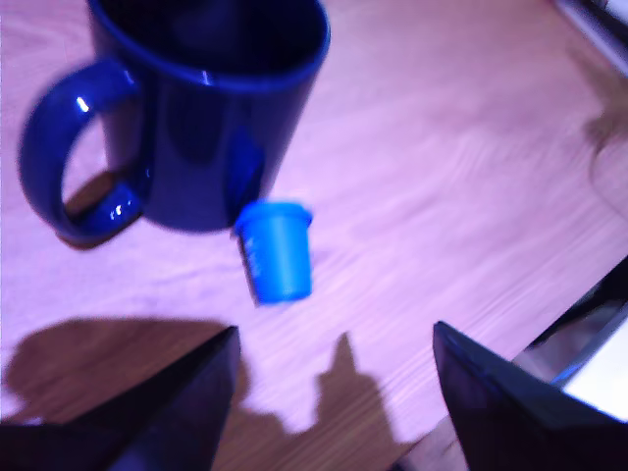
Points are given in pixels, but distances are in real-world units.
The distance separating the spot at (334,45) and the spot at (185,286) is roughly 20.9 cm.
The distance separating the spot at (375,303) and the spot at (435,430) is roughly 6.4 cm.
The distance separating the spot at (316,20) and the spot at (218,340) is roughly 12.4 cm.
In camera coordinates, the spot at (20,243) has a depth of 18.5 cm.
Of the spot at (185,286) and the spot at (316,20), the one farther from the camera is the spot at (185,286).
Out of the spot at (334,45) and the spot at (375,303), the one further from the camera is the spot at (334,45).
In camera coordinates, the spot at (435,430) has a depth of 20.8 cm.
